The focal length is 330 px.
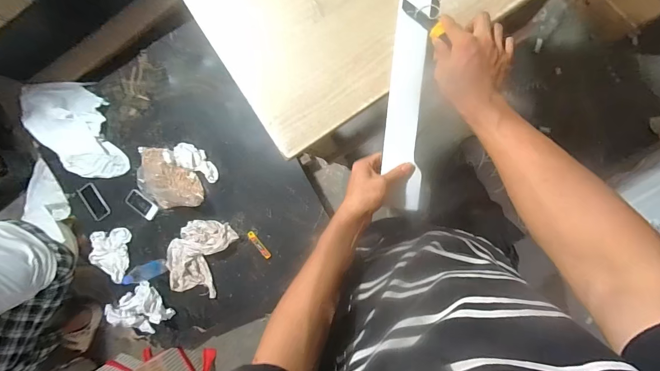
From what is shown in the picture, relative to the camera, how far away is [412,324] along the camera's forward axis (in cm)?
30.7

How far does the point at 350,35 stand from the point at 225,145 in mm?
1015

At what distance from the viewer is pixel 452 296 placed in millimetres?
325

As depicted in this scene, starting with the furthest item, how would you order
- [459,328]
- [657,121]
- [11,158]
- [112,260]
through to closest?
[11,158] > [112,260] > [657,121] > [459,328]

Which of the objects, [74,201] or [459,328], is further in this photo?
[74,201]

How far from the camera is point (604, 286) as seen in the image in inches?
10.35

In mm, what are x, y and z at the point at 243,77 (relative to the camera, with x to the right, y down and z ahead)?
(-142, -178, 552)

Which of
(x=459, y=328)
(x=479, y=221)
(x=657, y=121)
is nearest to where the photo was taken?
(x=459, y=328)

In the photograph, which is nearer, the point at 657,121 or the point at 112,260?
the point at 657,121

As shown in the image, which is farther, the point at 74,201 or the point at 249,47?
the point at 74,201

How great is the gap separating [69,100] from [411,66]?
1598 mm

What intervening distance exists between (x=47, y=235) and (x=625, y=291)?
5.740 feet

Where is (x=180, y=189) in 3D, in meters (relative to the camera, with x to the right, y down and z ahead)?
(-0.626, 0.018, 1.404)

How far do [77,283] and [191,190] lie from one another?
0.649 meters

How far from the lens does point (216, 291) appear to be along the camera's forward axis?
142.2 cm

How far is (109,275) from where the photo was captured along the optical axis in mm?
1406

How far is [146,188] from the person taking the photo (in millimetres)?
1342

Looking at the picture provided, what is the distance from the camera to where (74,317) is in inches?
59.14

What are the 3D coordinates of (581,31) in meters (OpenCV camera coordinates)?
(0.967, -0.592, 1.216)

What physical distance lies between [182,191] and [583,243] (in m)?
1.409

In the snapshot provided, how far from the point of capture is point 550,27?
1.239 metres

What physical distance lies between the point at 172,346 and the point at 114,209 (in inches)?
25.66

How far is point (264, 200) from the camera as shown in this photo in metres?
1.398
